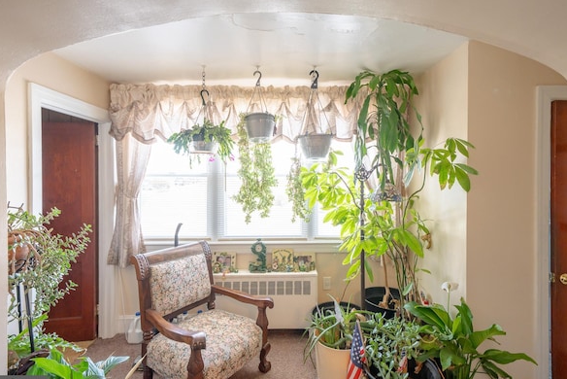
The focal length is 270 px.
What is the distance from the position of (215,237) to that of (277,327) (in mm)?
1032

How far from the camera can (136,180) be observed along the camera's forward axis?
97.7 inches

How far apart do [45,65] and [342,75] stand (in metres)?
2.17

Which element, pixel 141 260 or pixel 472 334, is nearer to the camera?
pixel 472 334

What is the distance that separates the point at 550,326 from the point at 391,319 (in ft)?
3.17

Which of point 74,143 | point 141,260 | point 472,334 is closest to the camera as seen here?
point 472,334

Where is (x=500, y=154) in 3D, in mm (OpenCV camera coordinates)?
(1389, -226, 1681)

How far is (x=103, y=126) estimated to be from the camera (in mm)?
2462

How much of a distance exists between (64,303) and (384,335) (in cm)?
271

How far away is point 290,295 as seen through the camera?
2.47 m

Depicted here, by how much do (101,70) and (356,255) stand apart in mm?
2494

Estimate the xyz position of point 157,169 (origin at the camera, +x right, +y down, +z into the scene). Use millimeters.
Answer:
(-1248, -197, 2702)

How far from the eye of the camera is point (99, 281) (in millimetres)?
2498

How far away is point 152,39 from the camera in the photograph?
5.67ft

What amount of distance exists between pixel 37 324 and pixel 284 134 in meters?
1.96

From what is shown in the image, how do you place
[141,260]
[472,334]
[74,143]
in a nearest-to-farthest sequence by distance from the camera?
[472,334] → [141,260] → [74,143]

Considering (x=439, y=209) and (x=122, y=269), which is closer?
(x=439, y=209)

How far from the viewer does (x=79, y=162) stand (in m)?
2.43

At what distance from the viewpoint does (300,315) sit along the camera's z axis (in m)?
2.46

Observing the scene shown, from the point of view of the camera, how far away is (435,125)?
6.74 feet

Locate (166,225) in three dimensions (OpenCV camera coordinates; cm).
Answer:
(-117, 36, 271)

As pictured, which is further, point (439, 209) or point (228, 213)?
point (228, 213)

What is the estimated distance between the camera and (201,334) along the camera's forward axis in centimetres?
156
